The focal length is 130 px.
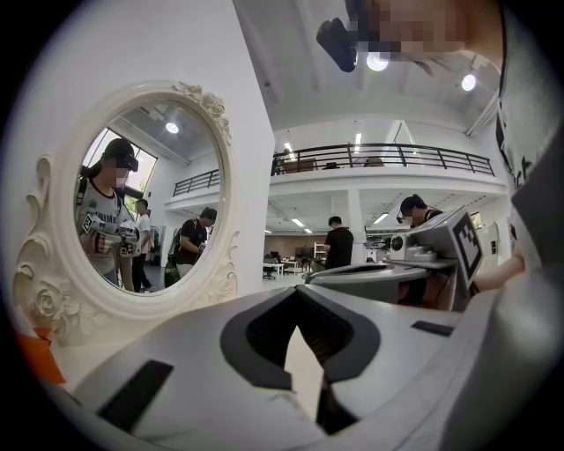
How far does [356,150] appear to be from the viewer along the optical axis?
2.89 m

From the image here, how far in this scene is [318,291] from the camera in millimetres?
94

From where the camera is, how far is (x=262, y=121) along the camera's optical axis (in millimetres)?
865

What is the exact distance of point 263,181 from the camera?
0.91m

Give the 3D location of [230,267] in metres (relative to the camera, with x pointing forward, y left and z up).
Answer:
(0.489, 0.227, -0.173)

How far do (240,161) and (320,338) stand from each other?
704 millimetres

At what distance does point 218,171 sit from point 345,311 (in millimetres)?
578

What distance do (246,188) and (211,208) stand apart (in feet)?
0.80

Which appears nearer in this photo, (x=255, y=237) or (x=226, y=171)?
(x=226, y=171)

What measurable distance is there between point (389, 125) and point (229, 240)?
4.10m

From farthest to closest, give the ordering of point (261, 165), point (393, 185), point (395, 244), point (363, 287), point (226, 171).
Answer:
point (393, 185)
point (261, 165)
point (226, 171)
point (395, 244)
point (363, 287)

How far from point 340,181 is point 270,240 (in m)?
3.59

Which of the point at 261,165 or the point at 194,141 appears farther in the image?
the point at 261,165

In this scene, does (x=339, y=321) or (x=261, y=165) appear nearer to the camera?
(x=339, y=321)

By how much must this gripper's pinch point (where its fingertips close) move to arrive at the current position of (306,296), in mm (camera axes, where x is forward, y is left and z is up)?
(-21, -5, 1)

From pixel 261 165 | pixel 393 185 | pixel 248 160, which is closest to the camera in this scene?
pixel 248 160

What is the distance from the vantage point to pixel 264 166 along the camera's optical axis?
0.93 meters

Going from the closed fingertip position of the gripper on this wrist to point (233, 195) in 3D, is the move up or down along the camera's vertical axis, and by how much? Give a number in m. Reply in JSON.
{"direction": "up", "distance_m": 0.175}

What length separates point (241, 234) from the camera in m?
0.59

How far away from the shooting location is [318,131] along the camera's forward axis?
2932 millimetres

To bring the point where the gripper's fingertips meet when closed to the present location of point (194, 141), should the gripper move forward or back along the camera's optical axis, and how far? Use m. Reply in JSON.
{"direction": "forward", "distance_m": 0.261}

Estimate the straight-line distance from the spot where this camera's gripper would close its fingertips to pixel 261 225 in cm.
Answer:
75.0

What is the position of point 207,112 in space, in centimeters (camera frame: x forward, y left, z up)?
(34.3, 28.3, 39.4)

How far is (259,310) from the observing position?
0.07 m

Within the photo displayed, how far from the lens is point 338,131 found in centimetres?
282.9

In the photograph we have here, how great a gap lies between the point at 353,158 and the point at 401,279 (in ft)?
11.94

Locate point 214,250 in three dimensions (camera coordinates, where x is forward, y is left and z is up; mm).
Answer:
(433, 260, -95)
